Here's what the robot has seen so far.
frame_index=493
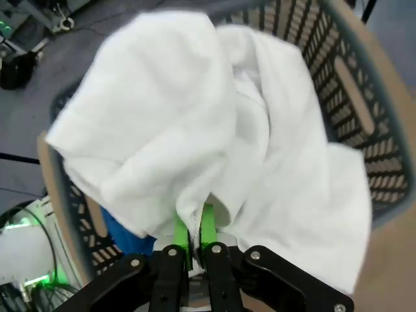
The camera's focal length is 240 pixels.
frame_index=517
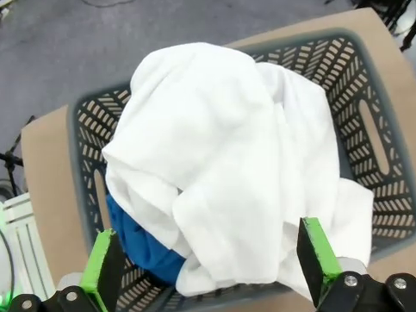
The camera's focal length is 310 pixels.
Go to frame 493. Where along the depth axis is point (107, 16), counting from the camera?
Roughly 1.398 metres from the viewpoint.
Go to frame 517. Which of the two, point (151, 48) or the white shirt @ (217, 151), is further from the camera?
Point (151, 48) sits farther back.
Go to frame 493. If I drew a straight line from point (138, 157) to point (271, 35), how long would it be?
Somewhere around 0.208 metres.
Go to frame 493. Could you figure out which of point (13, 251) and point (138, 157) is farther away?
That would be point (13, 251).
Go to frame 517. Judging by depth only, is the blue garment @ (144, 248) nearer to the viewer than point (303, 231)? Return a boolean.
false
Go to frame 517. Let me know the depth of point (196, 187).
The depth is 0.214 metres.
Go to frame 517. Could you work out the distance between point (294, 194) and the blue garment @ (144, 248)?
That's roughly 0.134 metres.
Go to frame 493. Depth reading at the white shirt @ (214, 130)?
Approximately 0.126 metres.
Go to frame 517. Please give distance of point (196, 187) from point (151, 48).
1.341 metres or so.
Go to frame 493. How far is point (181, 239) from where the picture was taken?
Estimated at 0.114 metres.
